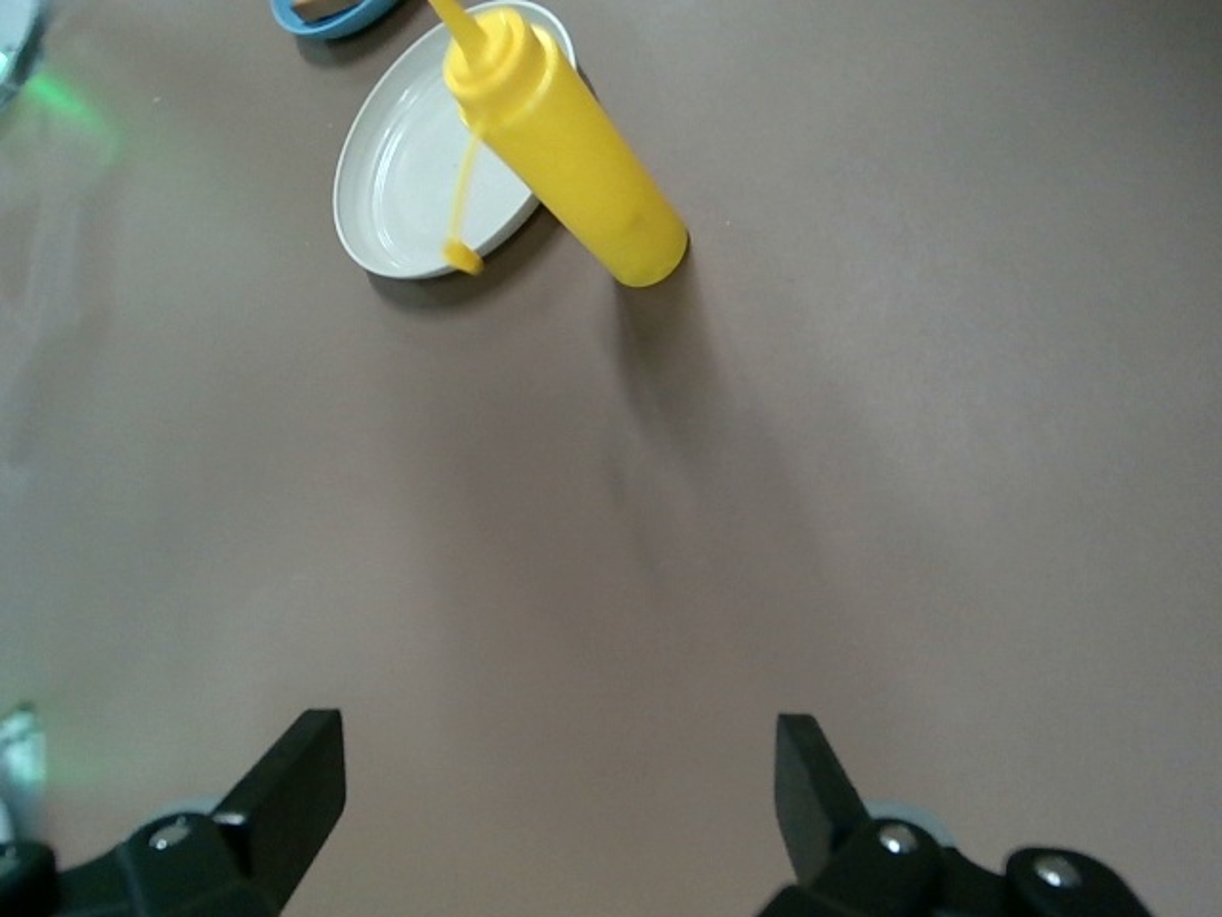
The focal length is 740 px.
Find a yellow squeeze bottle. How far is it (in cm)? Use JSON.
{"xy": [524, 100], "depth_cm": 26.6}
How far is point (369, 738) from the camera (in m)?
0.388
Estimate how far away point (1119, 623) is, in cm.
24.9
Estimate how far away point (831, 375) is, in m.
0.322
